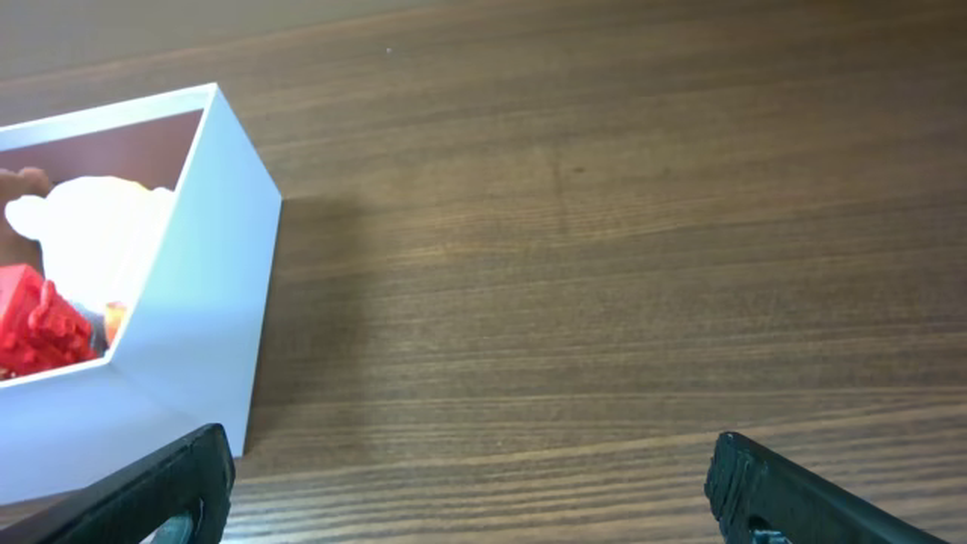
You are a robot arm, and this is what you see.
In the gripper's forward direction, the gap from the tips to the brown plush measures 20.5 cm.
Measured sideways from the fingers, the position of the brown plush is 26.4 cm to the left.
